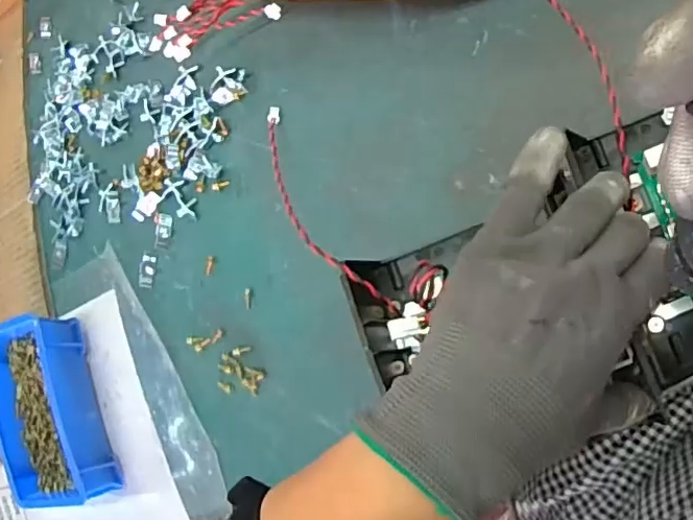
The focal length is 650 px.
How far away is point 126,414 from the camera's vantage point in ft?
1.59

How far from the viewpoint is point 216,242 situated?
459mm

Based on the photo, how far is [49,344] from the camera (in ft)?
1.51

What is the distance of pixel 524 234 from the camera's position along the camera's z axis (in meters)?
0.25

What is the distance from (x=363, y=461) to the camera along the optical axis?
0.751 ft

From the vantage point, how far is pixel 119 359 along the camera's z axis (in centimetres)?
49.3

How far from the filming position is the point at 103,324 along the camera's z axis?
50.3 cm

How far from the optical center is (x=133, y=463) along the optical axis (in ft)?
1.57
